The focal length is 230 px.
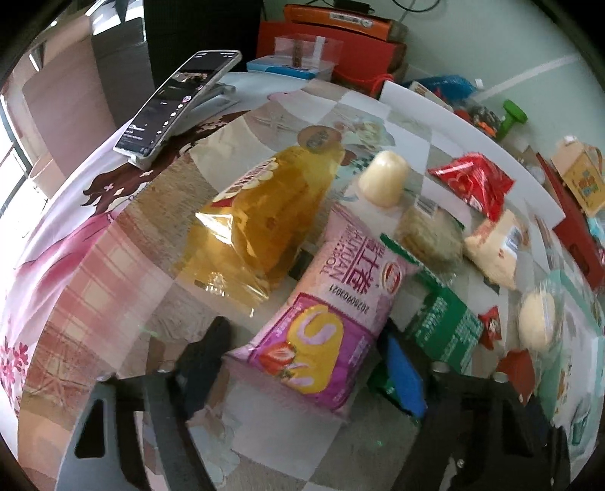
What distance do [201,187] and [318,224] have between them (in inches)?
3.31

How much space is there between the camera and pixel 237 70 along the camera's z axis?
0.344 meters

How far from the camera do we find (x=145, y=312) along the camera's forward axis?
4.31 inches

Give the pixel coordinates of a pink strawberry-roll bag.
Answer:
(333,302)

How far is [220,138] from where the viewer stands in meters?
0.150

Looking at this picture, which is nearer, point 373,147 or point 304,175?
point 304,175

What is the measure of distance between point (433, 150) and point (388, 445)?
0.287 meters

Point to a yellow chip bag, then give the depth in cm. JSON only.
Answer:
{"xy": [261, 227], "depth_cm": 9.8}

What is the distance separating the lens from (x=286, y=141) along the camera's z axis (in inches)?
7.60

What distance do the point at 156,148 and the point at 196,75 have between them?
10.1cm

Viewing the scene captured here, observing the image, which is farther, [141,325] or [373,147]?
[373,147]

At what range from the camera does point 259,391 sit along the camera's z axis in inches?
4.21

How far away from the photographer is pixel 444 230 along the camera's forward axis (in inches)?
5.62

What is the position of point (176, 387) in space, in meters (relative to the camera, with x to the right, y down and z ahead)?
(-0.044, 0.045, 0.064)

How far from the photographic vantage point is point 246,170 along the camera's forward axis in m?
0.168

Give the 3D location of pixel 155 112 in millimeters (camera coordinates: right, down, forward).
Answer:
(-149, -151, 167)

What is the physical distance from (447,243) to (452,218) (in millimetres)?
32

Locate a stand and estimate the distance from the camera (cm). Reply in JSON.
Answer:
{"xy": [217, 94], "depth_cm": 21.8}

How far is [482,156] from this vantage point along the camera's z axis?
0.494ft

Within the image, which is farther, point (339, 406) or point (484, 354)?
point (484, 354)
